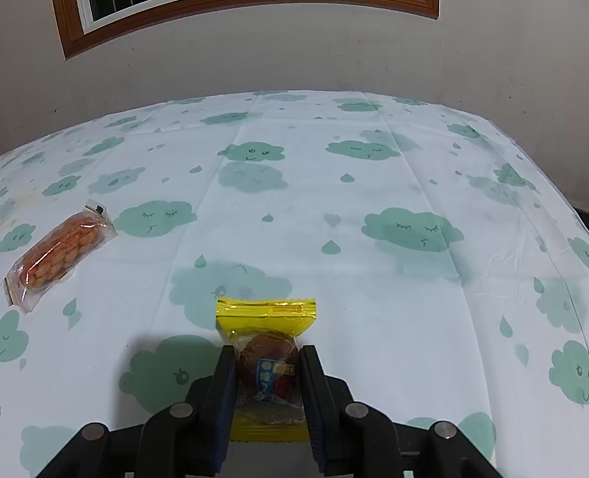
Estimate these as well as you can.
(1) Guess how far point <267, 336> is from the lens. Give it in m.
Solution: 0.109 m
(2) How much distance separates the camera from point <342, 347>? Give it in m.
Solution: 0.131 m
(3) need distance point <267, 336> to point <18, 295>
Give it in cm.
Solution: 18.6 cm
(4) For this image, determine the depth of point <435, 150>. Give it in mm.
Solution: 293 mm
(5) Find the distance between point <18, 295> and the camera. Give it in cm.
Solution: 13.8 cm
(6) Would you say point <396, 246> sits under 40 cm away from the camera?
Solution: yes
